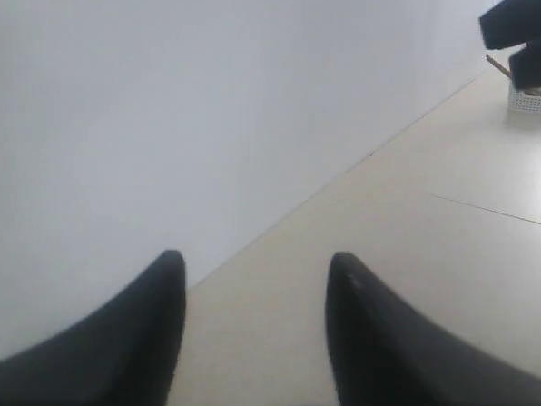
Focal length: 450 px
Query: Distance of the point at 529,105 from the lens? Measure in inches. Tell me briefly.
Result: Around 44.8 inches.
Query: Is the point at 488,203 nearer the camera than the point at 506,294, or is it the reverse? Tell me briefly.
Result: It's the point at 506,294.
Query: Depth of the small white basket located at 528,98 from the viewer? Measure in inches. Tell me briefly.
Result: Around 44.6 inches.
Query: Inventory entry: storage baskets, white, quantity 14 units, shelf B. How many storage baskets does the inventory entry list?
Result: 14 units
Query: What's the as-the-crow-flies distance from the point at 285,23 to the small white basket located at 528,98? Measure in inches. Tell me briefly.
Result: Around 31.5 inches, point to point.
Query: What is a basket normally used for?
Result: Holding or carrying things
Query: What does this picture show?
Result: A mostly bare, pale surface beside a plain light wall, with dark gripper fingers in the foreground and part of a white basket at the right edge.
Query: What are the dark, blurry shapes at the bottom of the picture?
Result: Your gripper's fingers
